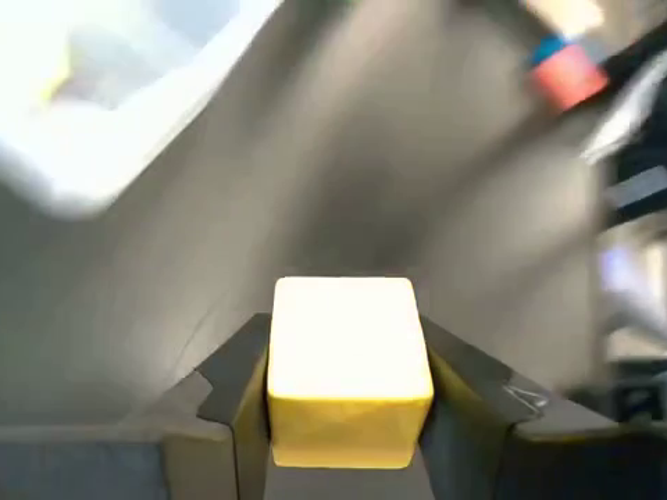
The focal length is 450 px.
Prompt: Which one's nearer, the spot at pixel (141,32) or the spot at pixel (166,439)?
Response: Closer: the spot at pixel (166,439)

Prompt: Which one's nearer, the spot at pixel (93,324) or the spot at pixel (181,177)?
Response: Closer: the spot at pixel (93,324)

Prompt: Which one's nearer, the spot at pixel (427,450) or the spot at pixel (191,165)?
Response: Closer: the spot at pixel (427,450)

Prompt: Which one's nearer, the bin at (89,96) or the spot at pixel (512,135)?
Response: Closer: the bin at (89,96)

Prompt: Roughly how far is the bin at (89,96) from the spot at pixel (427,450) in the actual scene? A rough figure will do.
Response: I get 24 cm.

